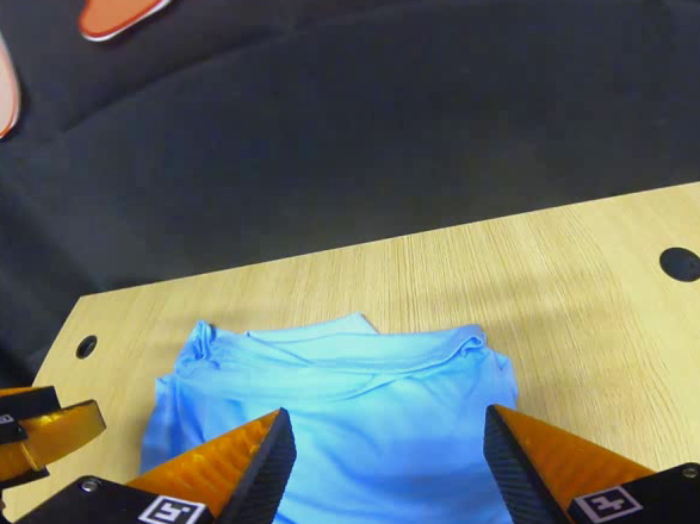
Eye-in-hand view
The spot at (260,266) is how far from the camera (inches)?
Roughly 19.9 inches
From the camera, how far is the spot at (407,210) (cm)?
Roughly 41.9 centimeters
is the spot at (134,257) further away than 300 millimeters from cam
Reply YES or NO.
YES
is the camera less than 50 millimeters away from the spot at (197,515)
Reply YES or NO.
NO
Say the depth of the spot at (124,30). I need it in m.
Roughly 0.229 meters
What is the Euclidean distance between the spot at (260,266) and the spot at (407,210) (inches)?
Roughly 8.5 inches
